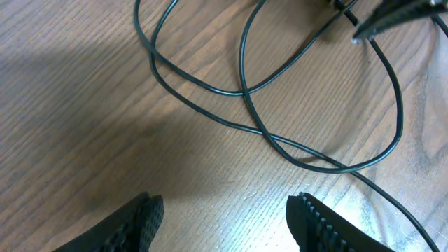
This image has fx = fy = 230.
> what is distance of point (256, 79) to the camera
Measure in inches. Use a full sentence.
The depth of point (256, 79) is 9.1in.
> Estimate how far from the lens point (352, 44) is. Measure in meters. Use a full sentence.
From the viewpoint of this photo, point (352, 44) is 0.245m away.
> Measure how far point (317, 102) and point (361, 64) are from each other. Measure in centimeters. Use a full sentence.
Point (361, 64) lies at a distance from point (317, 102) of about 6.8cm.
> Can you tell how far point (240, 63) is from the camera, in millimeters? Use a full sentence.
The distance from the camera to point (240, 63) is 228mm.
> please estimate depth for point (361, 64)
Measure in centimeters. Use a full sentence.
From where the picture was taken, point (361, 64) is about 24.0cm away.
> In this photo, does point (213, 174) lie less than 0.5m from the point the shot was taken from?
Yes.
